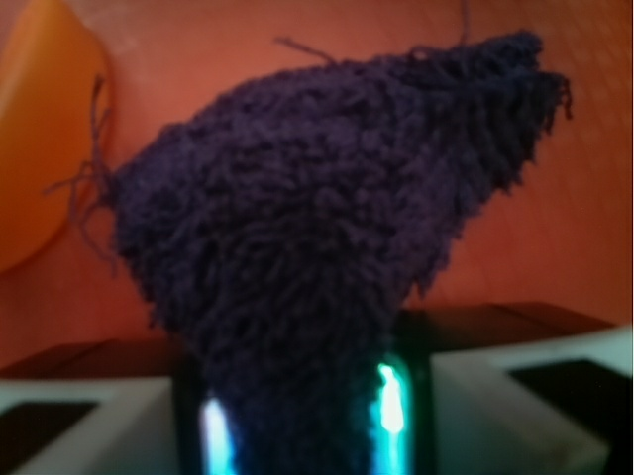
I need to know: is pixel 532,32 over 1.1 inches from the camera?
yes

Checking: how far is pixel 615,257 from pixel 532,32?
2.0 inches

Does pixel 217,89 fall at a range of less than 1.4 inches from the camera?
no

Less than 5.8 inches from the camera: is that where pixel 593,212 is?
yes

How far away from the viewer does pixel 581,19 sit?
2.4 inches

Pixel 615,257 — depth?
2.6 inches

